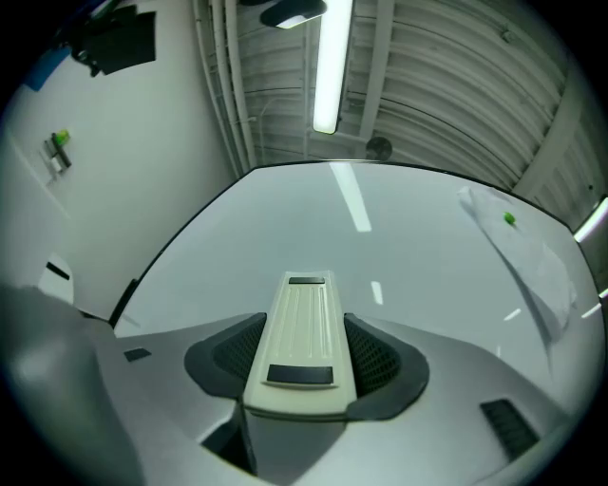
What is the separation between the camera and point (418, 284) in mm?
123

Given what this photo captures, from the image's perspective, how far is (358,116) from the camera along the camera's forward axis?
3.355ft

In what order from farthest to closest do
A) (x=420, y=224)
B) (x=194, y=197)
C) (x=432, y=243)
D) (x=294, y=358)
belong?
(x=194, y=197) → (x=420, y=224) → (x=432, y=243) → (x=294, y=358)

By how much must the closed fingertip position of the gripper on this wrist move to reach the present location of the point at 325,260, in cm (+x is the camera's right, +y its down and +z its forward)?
(3.0, -3.2, 5.1)

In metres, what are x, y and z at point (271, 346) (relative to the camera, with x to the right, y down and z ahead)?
(-0.022, 0.071, 0.083)

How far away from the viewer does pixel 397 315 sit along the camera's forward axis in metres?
0.122

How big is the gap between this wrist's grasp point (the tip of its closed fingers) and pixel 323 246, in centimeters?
8.4

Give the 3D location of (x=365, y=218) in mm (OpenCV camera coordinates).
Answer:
(82, -31, 185)

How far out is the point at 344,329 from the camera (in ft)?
0.306

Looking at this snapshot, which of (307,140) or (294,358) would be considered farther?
(307,140)

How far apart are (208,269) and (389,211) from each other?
0.302 meters

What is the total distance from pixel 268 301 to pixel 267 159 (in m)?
2.157

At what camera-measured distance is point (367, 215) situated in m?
0.189

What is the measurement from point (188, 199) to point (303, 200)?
6.578 feet

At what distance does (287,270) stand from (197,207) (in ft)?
7.049

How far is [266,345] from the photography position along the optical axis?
0.275 feet

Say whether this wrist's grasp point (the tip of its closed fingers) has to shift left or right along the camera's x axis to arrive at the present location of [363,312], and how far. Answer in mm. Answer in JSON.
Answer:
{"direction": "right", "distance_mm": 63}

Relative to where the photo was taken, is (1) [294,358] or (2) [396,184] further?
(2) [396,184]

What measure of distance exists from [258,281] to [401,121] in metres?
1.607

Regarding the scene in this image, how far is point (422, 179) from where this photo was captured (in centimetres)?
24.4

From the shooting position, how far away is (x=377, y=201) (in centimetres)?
21.2

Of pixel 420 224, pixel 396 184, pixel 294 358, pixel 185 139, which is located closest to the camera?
pixel 294 358

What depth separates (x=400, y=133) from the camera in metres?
0.977

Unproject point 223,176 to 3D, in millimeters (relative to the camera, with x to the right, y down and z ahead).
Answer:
(-1188, -970, 1850)

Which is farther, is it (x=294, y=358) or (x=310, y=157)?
(x=310, y=157)

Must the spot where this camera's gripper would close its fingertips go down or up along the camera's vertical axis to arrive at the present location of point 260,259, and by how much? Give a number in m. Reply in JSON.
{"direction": "up", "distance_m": 0.030}

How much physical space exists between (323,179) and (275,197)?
0.110m
